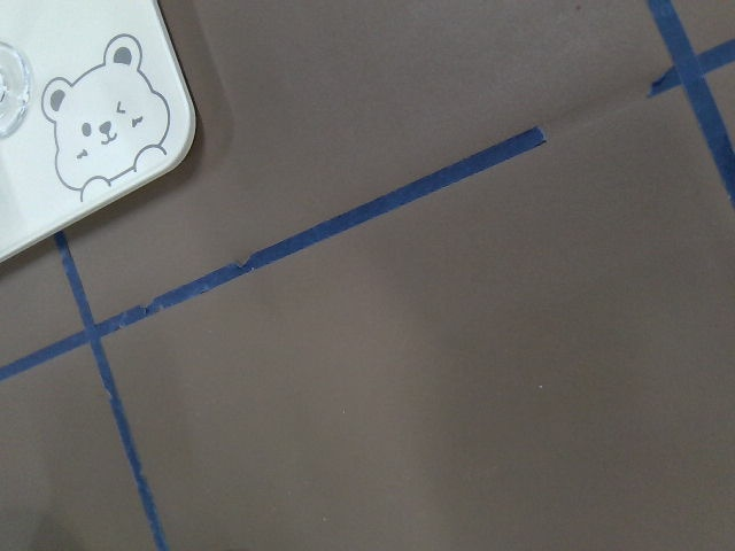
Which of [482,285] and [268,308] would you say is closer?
[482,285]

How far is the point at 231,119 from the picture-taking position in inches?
13.22

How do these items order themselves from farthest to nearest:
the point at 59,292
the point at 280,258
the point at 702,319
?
the point at 59,292 > the point at 280,258 > the point at 702,319

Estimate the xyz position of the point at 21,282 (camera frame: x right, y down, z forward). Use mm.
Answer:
(-261, 7, 397)

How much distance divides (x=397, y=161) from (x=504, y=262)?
83 millimetres

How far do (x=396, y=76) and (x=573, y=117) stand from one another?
9.9cm

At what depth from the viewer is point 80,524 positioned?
388 mm

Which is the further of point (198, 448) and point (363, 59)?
point (198, 448)

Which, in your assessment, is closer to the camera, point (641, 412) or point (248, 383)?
point (641, 412)

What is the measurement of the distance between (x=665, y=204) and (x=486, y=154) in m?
0.09

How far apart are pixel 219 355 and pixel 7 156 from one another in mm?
227

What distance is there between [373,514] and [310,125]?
0.775ft

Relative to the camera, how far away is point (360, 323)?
0.32 meters

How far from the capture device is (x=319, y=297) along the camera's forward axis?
32.2 cm

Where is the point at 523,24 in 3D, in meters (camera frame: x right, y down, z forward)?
(0.081, -0.131, 0.280)

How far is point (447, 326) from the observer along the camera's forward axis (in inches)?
11.77

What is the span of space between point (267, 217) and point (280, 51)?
0.10 meters

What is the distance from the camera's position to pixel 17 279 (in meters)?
0.40

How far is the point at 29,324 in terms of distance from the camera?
396mm

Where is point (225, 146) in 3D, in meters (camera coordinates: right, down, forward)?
(-0.091, -0.081, 0.338)

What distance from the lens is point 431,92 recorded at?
296mm

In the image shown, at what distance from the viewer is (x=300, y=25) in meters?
0.32

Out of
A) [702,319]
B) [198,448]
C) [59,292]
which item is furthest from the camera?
[59,292]
